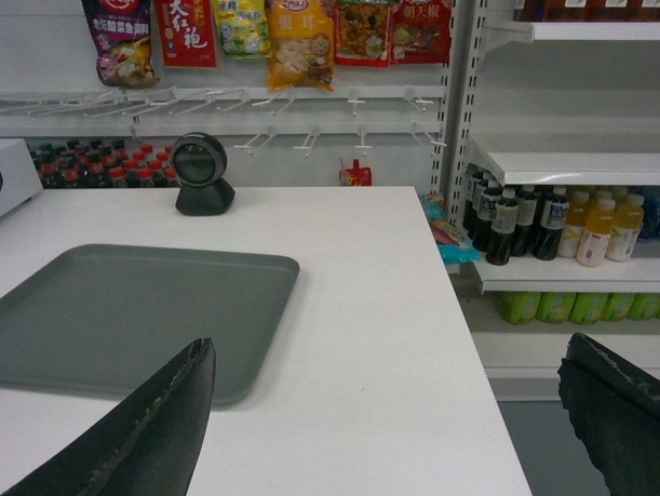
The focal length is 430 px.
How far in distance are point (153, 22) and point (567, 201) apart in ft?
3.74

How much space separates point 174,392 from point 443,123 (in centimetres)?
126.3

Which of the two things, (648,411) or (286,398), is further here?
(286,398)

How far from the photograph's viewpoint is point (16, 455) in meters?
0.36

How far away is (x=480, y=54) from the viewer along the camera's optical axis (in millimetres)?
1137

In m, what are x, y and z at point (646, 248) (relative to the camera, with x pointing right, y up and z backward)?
(0.910, 0.000, -1.206)

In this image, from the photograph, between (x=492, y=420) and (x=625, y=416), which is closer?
(x=625, y=416)

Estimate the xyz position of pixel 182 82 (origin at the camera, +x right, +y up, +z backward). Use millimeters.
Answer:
(-399, 447, -1182)

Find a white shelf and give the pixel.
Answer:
(579, 163)

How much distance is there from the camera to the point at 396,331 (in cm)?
48.7

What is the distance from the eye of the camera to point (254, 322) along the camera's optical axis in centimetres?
49.8

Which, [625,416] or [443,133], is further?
[443,133]

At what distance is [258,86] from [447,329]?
0.94m

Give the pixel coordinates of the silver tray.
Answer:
[121, 310]

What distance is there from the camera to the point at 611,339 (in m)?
1.26

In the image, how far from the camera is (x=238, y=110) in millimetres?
1218

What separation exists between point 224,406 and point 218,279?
0.21 m

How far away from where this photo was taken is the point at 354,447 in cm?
36.0

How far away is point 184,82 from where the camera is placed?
46.56 inches
